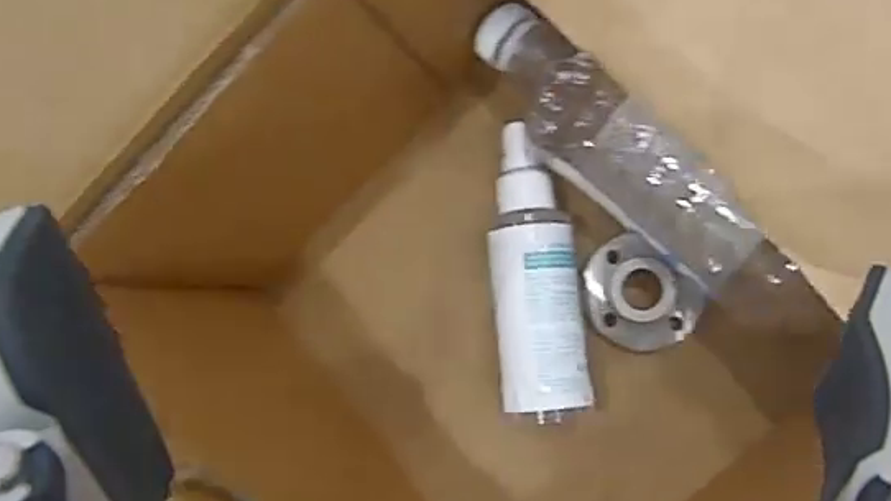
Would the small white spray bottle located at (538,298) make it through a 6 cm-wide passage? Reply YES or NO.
YES
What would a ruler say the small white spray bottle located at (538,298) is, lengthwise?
13.5 cm
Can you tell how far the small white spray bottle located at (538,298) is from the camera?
34.7 cm
